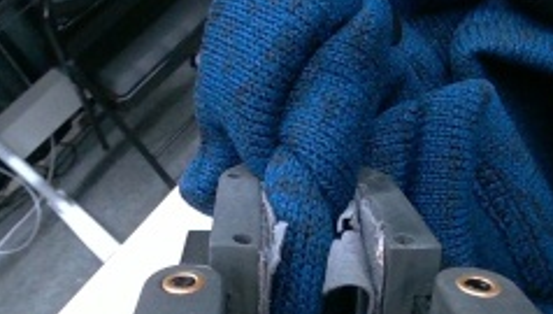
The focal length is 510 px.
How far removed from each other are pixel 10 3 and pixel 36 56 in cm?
103.0

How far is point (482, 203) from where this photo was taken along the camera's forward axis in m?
0.12

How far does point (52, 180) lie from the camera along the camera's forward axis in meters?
1.97

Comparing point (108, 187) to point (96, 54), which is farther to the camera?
point (108, 187)

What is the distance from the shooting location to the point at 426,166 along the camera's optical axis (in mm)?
114

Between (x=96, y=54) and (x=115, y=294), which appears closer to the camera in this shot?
(x=115, y=294)

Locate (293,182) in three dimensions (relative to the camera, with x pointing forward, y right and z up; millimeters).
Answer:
(86, 3, -4)

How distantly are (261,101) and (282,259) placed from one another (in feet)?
0.09

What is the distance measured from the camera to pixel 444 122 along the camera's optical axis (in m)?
0.12

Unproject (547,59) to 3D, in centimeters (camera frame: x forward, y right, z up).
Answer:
(12.7, 6.7, 2.4)

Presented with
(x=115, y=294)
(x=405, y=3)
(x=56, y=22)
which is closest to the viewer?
(x=405, y=3)

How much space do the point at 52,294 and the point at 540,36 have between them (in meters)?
1.65

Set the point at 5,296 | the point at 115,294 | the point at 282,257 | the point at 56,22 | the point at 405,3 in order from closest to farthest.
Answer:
the point at 282,257
the point at 405,3
the point at 115,294
the point at 56,22
the point at 5,296

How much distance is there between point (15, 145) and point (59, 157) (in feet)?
1.71

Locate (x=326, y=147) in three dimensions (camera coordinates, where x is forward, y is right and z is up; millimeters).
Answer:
(88, 9, 1)

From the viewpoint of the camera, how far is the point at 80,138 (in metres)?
2.11

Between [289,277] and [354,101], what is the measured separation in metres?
0.04

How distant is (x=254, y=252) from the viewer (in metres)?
0.07

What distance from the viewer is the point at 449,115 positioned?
121 millimetres

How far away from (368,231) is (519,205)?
0.06 m

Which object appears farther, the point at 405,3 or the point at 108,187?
the point at 108,187

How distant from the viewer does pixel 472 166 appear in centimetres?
12.0

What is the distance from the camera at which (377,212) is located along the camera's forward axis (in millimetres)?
83
